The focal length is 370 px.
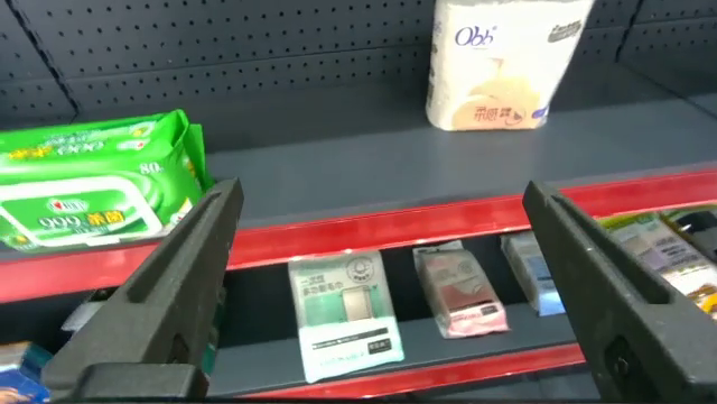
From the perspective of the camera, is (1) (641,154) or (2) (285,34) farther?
(2) (285,34)

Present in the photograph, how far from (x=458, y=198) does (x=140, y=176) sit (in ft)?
0.99

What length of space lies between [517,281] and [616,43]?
0.48 meters

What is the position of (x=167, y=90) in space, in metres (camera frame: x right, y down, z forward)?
(-0.300, -0.183, 0.578)

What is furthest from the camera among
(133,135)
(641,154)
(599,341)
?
(641,154)

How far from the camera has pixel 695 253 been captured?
724mm

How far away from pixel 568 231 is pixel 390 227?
11.28 inches

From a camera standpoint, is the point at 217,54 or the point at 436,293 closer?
the point at 217,54

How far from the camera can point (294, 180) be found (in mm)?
429

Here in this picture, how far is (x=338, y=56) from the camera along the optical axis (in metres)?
0.58

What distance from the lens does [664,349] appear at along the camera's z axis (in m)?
0.07

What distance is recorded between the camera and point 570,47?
0.40 metres

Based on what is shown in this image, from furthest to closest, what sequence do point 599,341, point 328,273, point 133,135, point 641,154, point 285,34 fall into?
1. point 328,273
2. point 285,34
3. point 641,154
4. point 133,135
5. point 599,341

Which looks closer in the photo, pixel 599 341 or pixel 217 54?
pixel 599 341

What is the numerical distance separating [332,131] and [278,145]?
7.4 centimetres

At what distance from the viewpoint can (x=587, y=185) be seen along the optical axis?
0.39 meters

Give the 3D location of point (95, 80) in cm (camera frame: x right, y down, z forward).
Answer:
(-39.9, -19.2, 55.7)

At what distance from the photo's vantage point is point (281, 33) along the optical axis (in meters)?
0.55

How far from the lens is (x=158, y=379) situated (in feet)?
0.20

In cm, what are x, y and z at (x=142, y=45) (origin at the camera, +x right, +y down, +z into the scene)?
(-31.5, -23.6, 53.7)

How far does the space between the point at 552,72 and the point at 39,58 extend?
69.3 centimetres

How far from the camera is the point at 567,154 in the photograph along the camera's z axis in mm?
427

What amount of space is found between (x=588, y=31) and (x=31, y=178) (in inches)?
29.76
